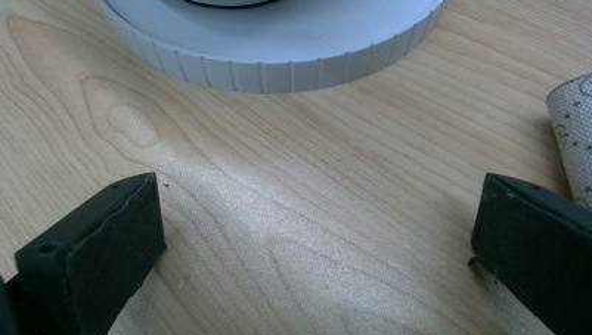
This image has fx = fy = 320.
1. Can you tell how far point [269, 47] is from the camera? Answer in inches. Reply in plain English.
The distance between the lens and point [269, 47] is 4.5 inches.
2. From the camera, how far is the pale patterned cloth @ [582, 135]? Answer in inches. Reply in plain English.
Along the camera's viewing axis, the pale patterned cloth @ [582, 135] is 3.7 inches out.
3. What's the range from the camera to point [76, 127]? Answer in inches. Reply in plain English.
The depth at point [76, 127] is 4.4 inches.
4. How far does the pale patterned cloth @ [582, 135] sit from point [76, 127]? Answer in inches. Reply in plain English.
The estimated distance from the pale patterned cloth @ [582, 135] to point [76, 127] is 6.4 inches.
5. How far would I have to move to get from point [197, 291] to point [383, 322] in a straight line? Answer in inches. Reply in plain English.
Measured point to point, point [197, 291] and point [383, 322] are 2.0 inches apart.
